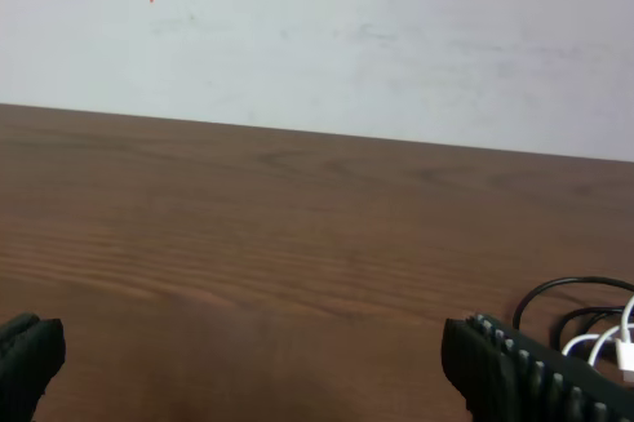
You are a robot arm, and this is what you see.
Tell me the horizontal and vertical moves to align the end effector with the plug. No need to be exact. 230mm right; 129mm down.
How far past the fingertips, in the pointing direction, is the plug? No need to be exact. 117mm.
